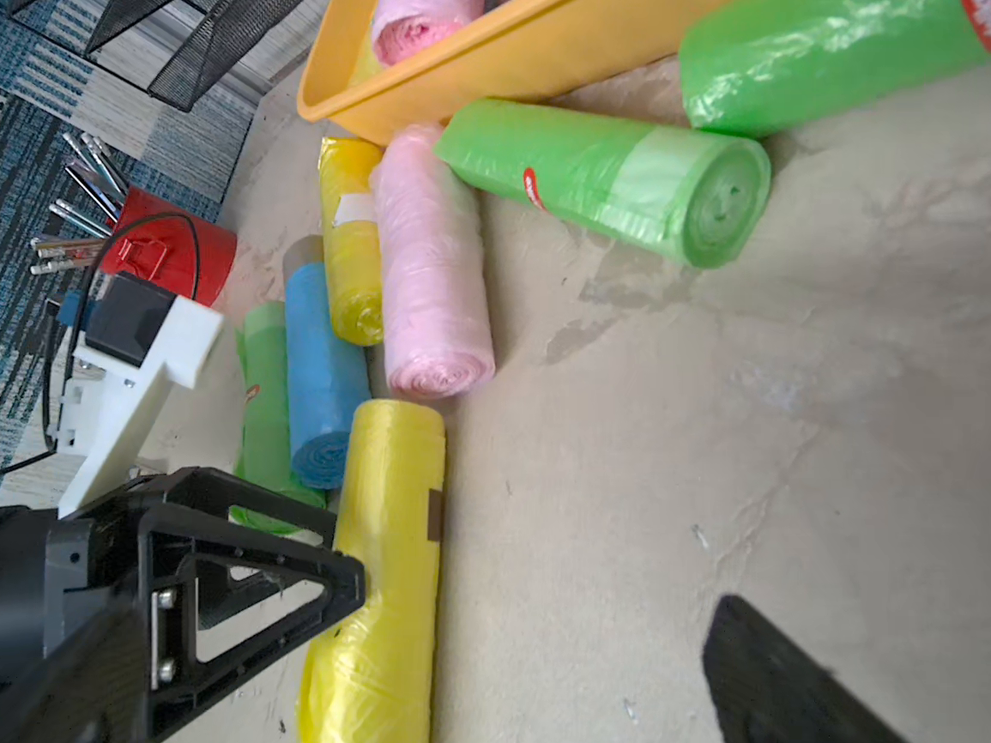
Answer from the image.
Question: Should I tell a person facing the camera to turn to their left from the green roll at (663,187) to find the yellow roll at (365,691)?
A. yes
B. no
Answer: B

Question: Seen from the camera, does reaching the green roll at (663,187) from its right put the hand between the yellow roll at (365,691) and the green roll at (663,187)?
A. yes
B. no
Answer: B

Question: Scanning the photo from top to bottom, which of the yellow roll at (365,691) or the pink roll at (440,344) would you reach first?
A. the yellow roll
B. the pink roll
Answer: B

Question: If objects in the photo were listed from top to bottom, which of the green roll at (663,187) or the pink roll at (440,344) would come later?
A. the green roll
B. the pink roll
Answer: B

